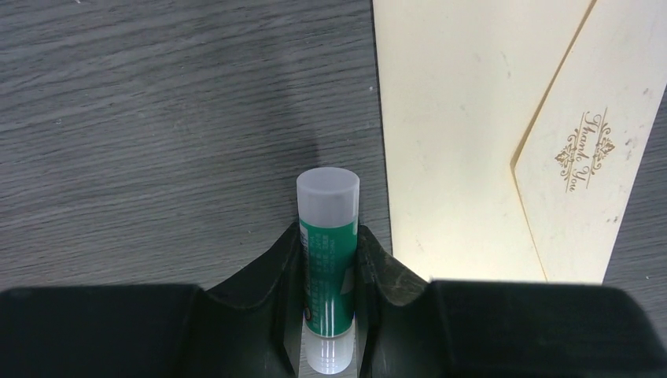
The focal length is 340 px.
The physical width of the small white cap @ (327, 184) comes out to 2 centimeters.
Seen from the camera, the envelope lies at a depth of 12 centimeters.
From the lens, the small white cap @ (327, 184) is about 10 centimeters away.
